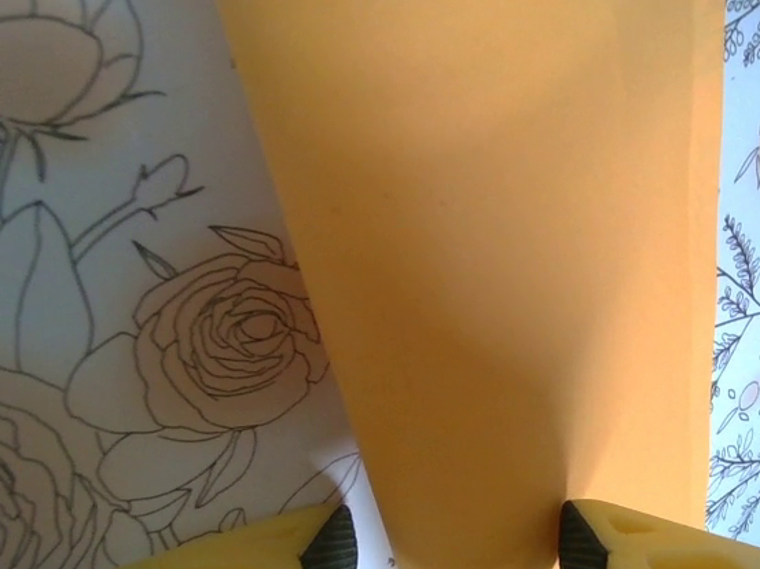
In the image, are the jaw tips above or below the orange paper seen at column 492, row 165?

Below.

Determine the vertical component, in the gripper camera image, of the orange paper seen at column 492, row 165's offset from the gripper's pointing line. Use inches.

Up by 2.3 in.

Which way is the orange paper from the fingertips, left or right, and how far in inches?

Right by 0.2 in.

